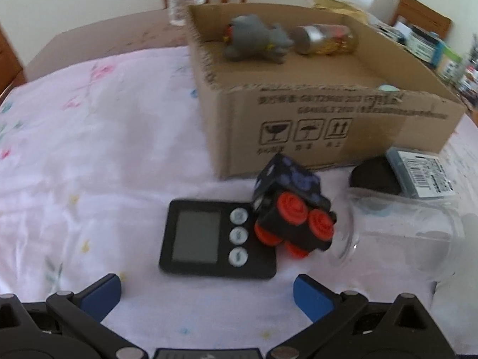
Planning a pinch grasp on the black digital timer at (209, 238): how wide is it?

5.8 cm

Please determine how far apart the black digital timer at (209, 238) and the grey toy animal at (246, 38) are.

21.5 cm

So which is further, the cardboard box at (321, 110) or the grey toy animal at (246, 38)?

The grey toy animal

